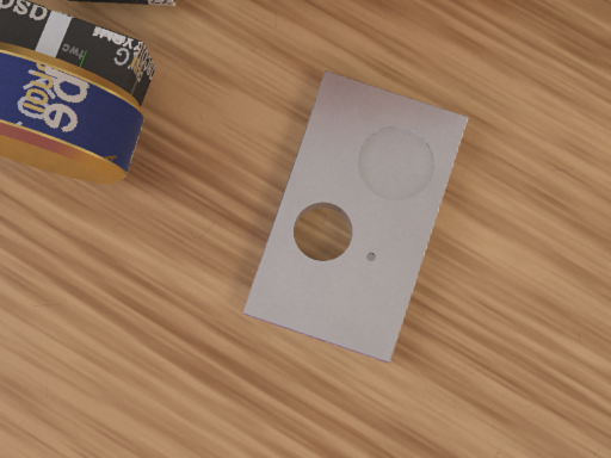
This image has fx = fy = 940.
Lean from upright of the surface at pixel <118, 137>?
20 deg

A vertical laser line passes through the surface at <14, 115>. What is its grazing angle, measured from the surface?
82 deg

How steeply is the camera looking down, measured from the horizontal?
82 deg

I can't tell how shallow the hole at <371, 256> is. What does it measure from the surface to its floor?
0.4cm

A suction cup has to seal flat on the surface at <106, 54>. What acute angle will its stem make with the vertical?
0 deg

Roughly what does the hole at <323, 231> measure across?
2.6cm

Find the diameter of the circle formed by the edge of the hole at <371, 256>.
0.4cm

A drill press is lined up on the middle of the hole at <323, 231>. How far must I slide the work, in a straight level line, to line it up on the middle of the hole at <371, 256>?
2.4cm

